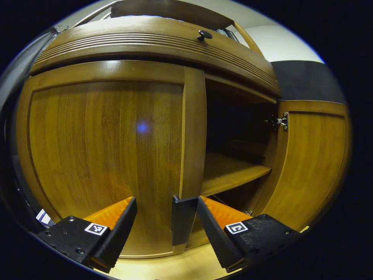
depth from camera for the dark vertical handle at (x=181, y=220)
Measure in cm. 15.3 centimeters
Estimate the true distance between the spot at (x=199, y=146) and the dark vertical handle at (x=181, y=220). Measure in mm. 130 millimeters
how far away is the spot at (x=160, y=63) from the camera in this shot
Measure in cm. 11.6 centimeters
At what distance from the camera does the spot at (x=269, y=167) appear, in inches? 11.9 inches
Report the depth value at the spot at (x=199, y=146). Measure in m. 0.157 meters
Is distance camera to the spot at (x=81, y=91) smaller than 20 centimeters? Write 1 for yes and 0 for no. 1
